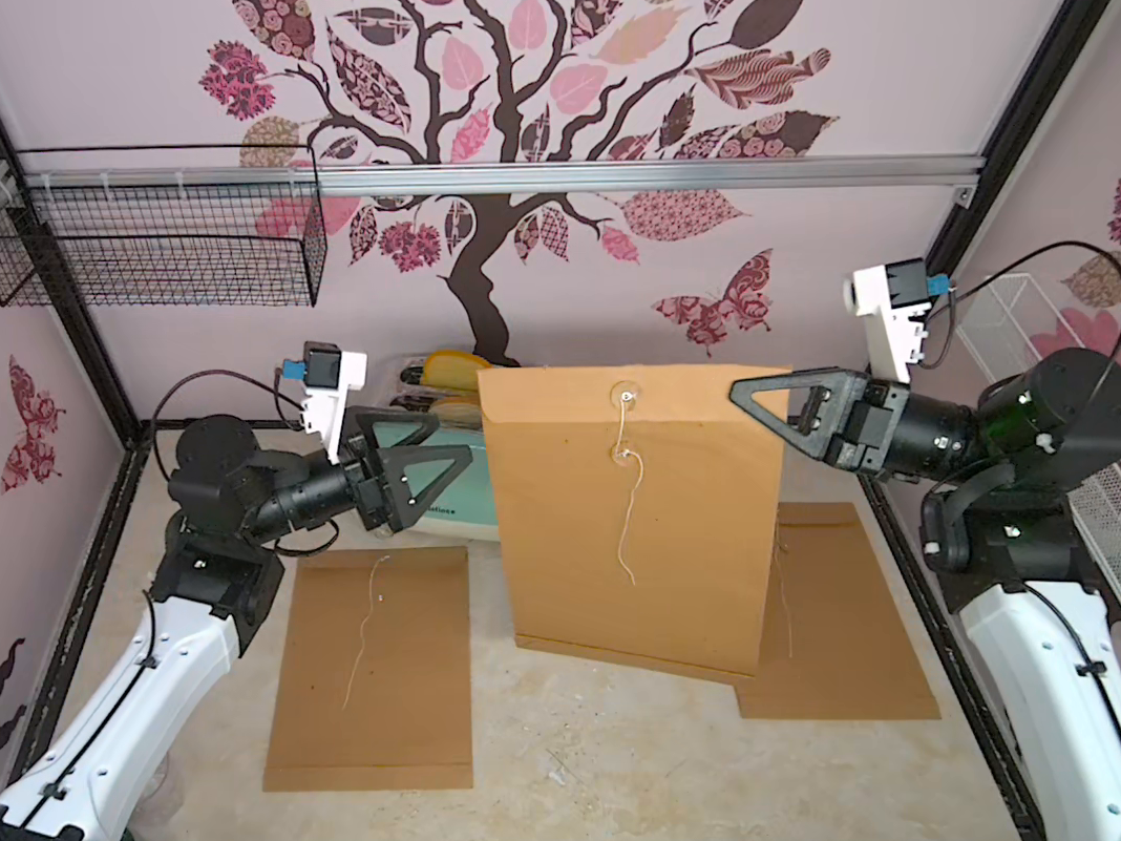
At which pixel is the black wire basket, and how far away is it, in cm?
(245, 223), 95.1 cm
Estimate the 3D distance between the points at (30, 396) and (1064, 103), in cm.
128.7
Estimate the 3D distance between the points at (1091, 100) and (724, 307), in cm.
44.5
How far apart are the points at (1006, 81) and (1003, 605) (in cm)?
74.4
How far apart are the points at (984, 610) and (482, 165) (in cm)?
72.7
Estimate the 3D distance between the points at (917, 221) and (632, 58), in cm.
46.0
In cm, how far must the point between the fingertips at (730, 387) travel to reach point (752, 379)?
1.6
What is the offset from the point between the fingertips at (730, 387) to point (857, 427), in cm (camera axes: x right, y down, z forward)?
8.4, 3.1, -1.9
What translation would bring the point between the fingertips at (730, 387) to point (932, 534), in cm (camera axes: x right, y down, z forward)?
12.5, 10.7, -4.1
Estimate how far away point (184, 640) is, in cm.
52.2
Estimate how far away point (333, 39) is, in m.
0.84
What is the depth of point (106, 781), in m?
0.44
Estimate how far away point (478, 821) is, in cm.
84.8
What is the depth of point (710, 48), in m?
0.85
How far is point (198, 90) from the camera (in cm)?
87.3
